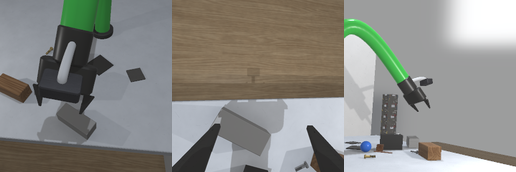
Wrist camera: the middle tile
Q1. Give me the range from the camera to the surface at (308,39). (Unit: mm)
A1. 1201 mm

Q2. the depth at the block at (241,131) in mm?
A2. 226 mm

Q3. How far does the surface at (261,25) sit from the block at (241,131) in mm?
A3. 1102 mm

Q4. does the bolt at (302,167) sit closer to the lens than the surface at (261,25) does
Reply YES or NO.
A4. YES

Q5. Say the depth of the surface at (313,22). (Unit: mm)
A5. 1224 mm

Q6. Work out how far the surface at (200,112) is from the camera's viewpoint. (Unit: mm)
A6. 253 mm

Q7. How far is the surface at (335,134) from where the picture was taken in mm?
A7. 303 mm

Q8. the surface at (308,10) further than 670 mm from cam
Reply YES or NO.
A8. YES

